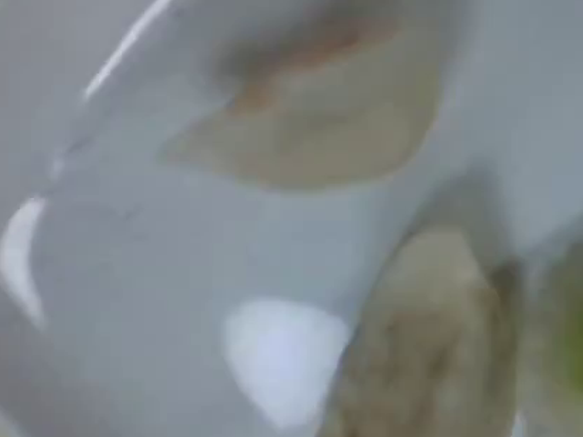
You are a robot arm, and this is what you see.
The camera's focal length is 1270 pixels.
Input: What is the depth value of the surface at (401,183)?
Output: approx. 8.3 inches
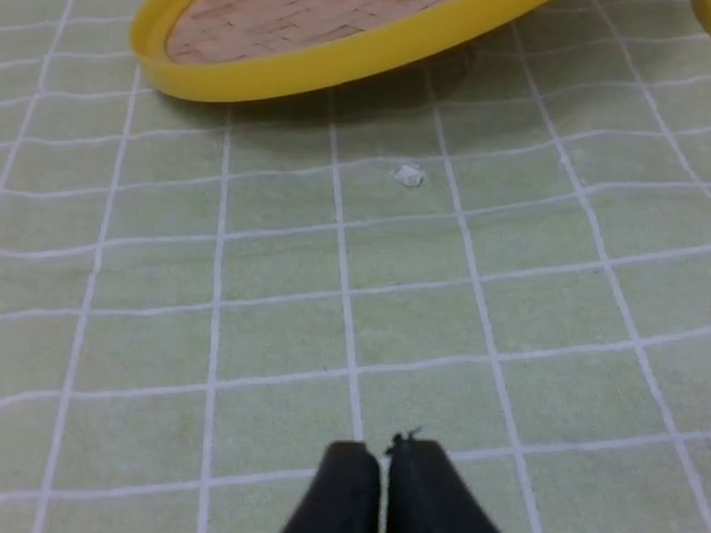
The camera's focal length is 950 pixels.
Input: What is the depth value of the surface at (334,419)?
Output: approx. 11.9 inches
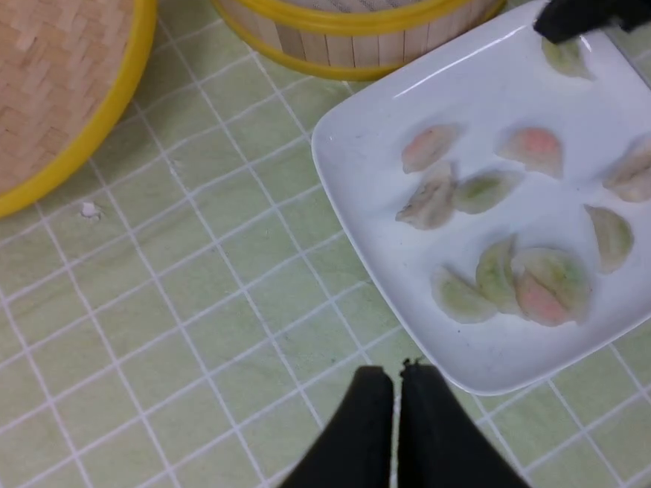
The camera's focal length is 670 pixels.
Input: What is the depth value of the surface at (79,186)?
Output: approx. 19.8 inches
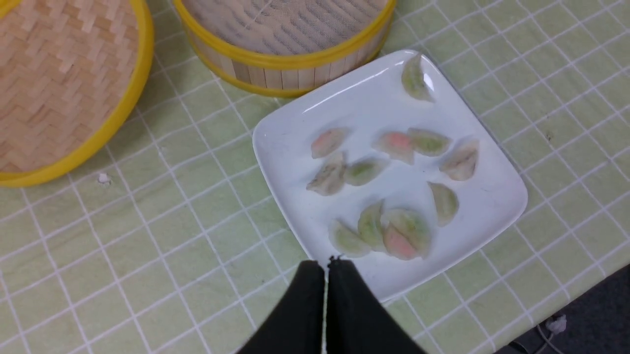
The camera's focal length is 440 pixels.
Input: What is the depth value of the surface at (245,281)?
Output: approx. 17.7 inches
